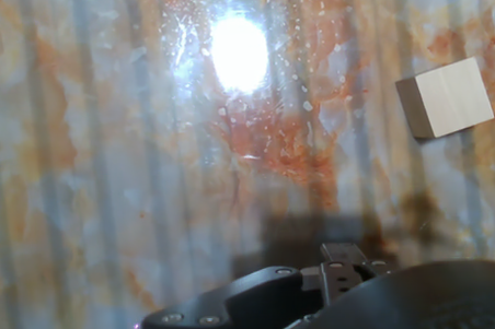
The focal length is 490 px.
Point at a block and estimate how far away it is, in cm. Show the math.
Location: (445, 102)
Endpoints: (405, 113), (484, 87)
Span in the image = sqrt((484 - 405)**2 + (113 - 87)**2) = 83 px
True span ~ 6.4 cm
Depth = focal length * true span / span in the image = 490 * 6.4 / 83 = 37.8 cm
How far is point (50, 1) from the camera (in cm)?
42.1
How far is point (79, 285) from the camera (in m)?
0.429
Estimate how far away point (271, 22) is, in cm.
42.4
